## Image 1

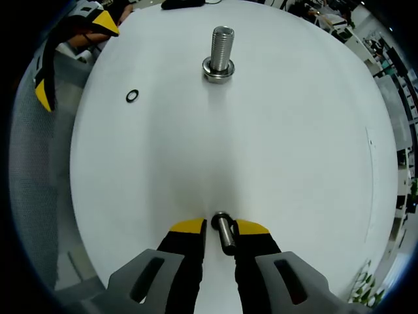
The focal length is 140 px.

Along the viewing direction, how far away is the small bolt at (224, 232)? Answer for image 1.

10.0 cm

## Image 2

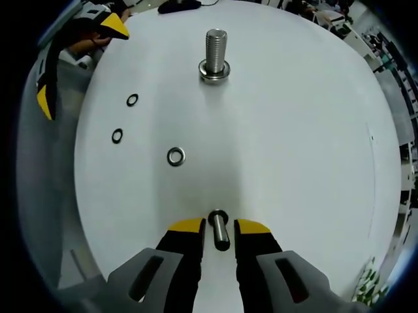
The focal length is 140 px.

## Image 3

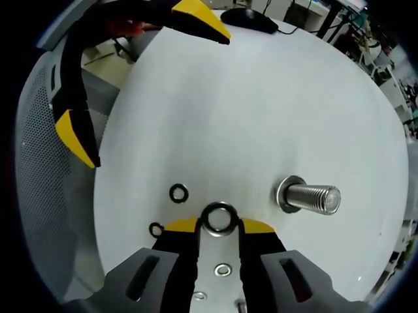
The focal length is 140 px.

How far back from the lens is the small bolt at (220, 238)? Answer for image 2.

8.1 cm

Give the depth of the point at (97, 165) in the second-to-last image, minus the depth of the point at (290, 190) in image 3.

2.8 cm

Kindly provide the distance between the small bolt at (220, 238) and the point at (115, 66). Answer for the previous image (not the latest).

28.0 cm

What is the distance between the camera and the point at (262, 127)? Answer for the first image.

13.9 cm

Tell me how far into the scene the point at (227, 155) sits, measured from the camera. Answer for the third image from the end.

13.3 cm

